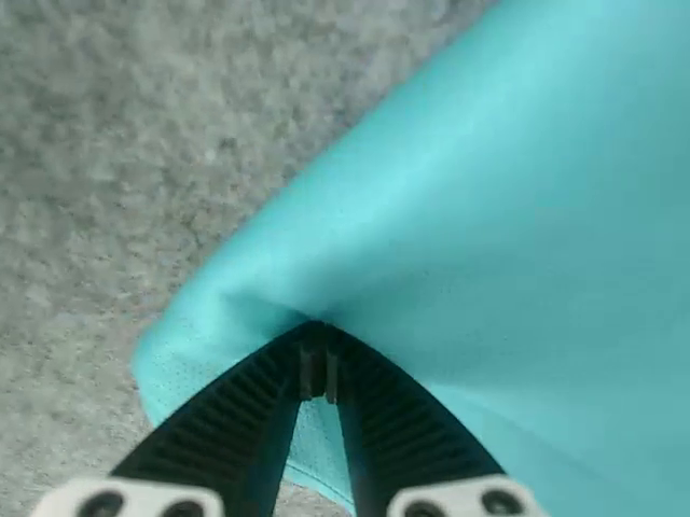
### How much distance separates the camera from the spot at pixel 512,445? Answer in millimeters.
143

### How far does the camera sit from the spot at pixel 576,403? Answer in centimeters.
13.3

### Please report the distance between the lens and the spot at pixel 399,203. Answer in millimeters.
104

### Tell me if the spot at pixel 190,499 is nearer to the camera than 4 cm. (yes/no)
No.

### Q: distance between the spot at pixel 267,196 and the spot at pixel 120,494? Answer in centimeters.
6.3

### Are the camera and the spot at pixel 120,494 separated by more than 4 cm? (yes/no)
Yes.

